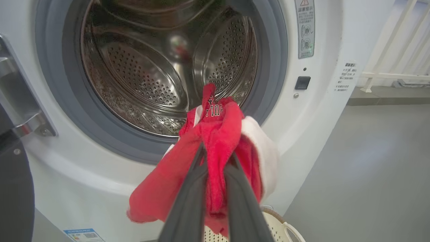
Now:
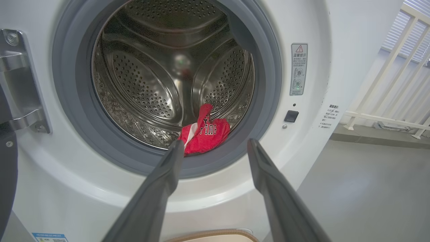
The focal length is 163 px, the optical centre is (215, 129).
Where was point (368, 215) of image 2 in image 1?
[393, 179]
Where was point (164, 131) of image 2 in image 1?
[172, 119]
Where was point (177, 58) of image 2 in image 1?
[172, 40]
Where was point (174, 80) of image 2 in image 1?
[174, 64]
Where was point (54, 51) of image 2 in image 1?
[38, 50]
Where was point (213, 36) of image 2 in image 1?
[207, 8]
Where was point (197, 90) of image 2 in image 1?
[199, 72]
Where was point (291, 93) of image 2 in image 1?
[299, 56]
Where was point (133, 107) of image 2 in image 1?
[137, 98]
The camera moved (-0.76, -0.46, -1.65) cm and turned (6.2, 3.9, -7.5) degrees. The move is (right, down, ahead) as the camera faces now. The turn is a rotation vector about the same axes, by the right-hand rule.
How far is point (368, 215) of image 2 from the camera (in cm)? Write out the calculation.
Match in image 1: (393, 179)
Lens distortion: too large to triangulate
Depth ≈ 74.6 cm
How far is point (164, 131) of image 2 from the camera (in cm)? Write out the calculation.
Match in image 1: (172, 119)
Lens distortion: small
Without the rotation = (172, 119) rotated by (-6.2, -3.9, 7.5) degrees = (161, 130)
Parallax in x = 161 - 164 = -3 px, too small to triangulate
Depth ≈ 62.9 cm
